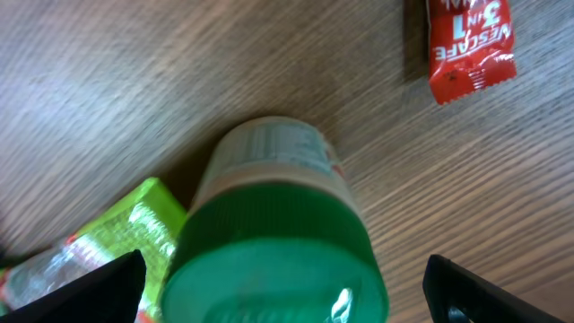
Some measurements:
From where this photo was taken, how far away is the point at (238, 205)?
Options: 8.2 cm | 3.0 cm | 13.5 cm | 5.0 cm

8.2 cm

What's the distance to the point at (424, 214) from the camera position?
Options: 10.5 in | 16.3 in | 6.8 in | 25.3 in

6.8 in

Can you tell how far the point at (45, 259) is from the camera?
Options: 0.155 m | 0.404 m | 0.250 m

0.155 m

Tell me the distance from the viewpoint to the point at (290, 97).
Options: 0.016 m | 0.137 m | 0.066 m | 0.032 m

0.137 m

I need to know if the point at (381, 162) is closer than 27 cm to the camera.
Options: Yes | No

Yes

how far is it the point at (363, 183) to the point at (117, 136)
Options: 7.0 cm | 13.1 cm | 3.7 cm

13.1 cm

